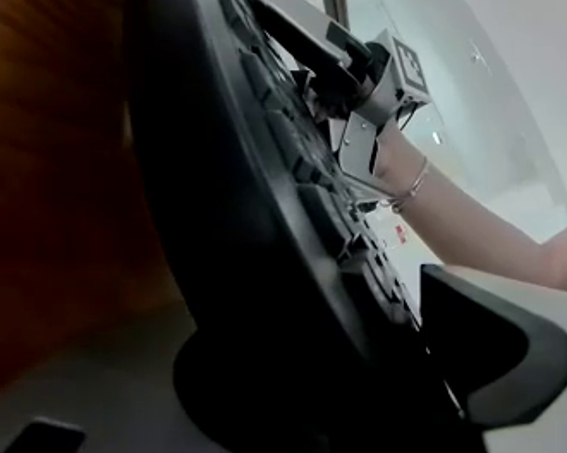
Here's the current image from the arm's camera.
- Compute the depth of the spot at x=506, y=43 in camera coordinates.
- roughly 1117 millimeters
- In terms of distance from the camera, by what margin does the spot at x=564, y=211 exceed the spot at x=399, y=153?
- roughly 996 millimeters
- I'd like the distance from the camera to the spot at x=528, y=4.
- roughly 948 millimeters
